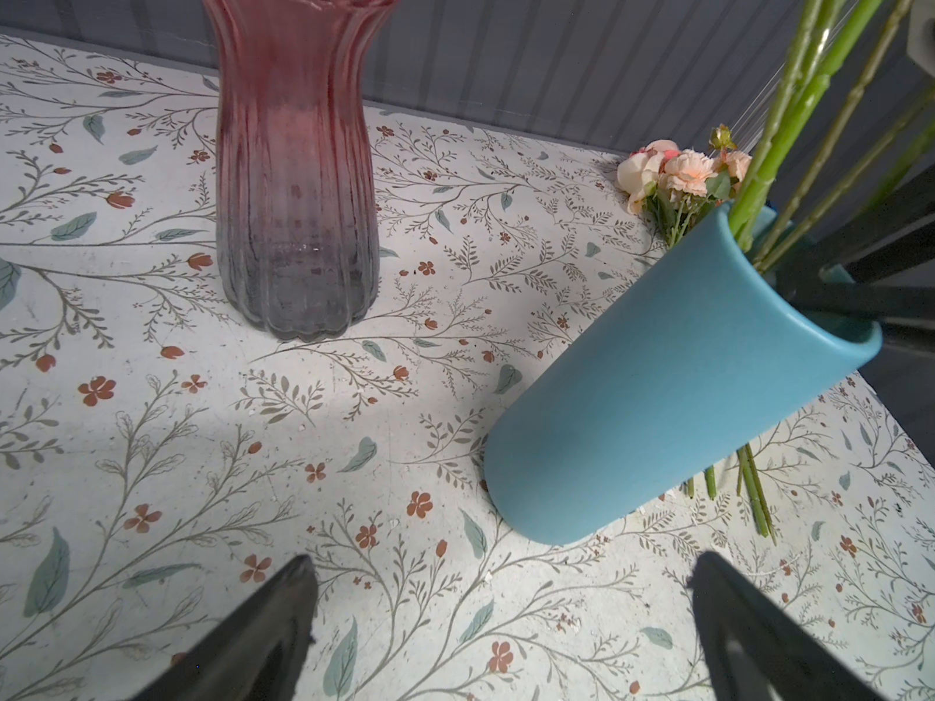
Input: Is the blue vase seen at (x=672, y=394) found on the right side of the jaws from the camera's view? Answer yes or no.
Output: Yes.
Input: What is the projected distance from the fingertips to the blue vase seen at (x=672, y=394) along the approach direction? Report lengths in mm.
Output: 63
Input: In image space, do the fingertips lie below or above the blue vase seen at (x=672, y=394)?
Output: Below.
